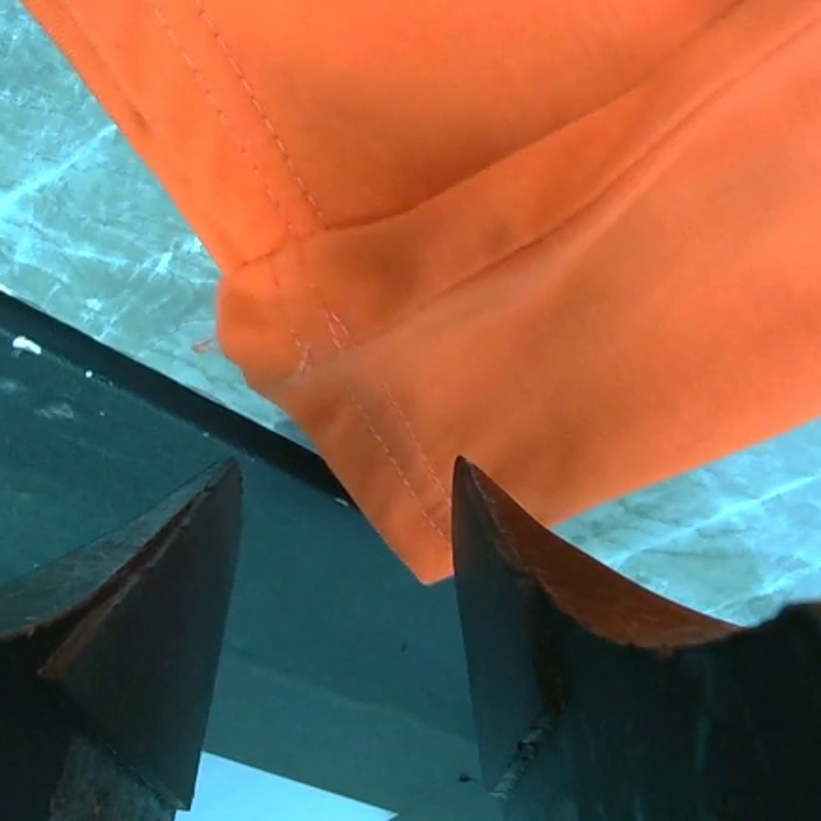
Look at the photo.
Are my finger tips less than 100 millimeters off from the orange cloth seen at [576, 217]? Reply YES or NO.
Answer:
YES
